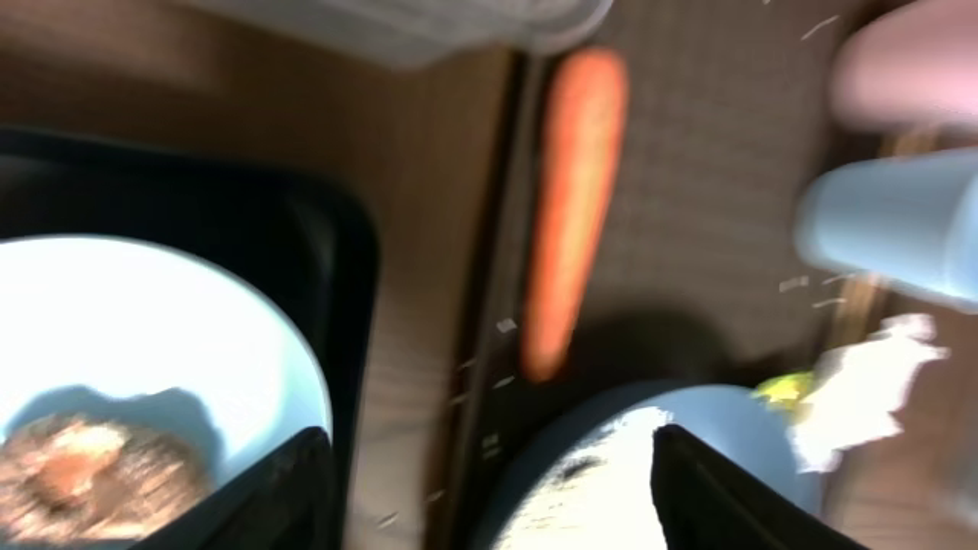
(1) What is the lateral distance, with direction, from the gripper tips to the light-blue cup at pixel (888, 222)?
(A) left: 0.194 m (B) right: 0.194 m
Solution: B
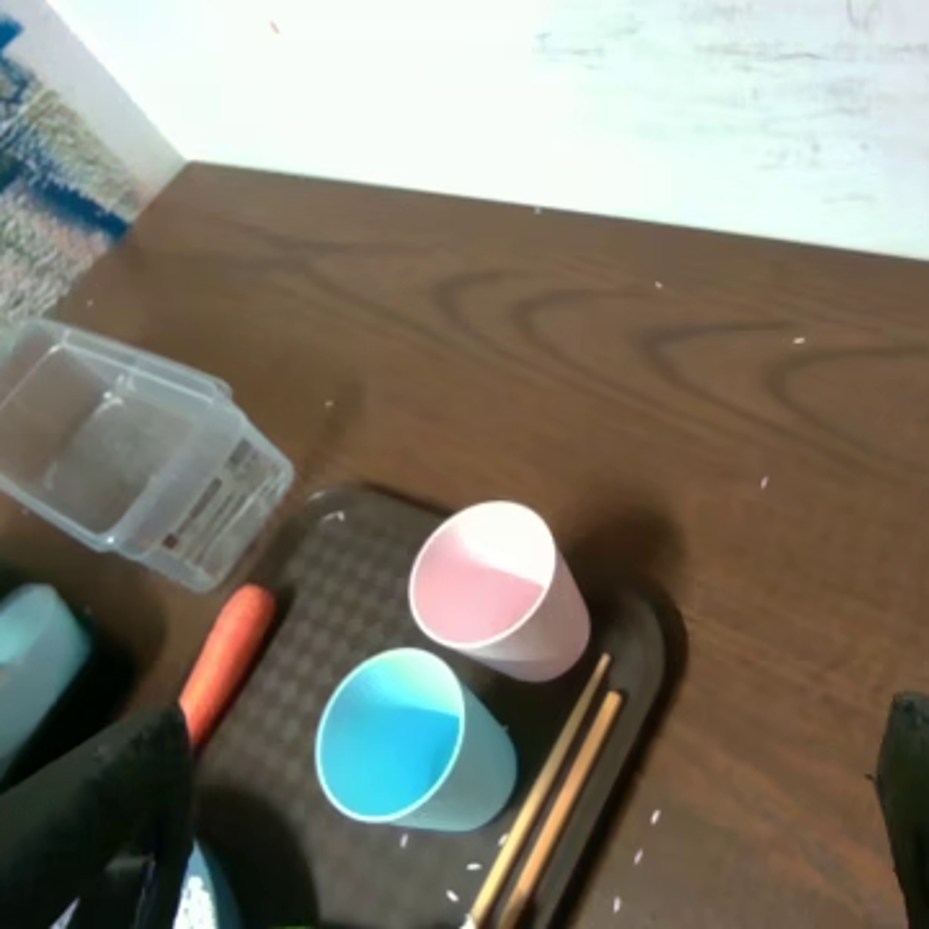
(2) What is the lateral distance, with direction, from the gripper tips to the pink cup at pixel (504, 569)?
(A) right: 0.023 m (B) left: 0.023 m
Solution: B
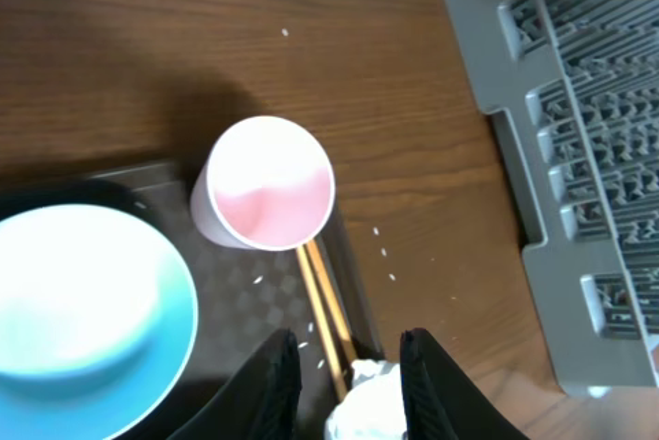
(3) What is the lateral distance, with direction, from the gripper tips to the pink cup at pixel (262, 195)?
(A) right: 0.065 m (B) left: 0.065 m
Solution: B
